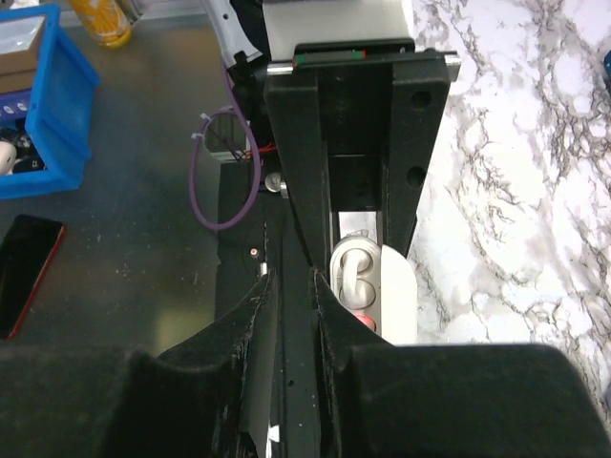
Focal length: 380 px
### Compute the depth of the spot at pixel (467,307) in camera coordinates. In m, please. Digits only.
0.432

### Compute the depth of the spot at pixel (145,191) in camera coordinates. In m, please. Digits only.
0.515

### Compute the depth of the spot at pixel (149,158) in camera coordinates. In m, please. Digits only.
0.534

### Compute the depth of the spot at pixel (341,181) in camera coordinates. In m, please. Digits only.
0.193

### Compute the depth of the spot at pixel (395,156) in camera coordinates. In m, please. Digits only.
0.157

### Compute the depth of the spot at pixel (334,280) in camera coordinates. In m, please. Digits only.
0.168

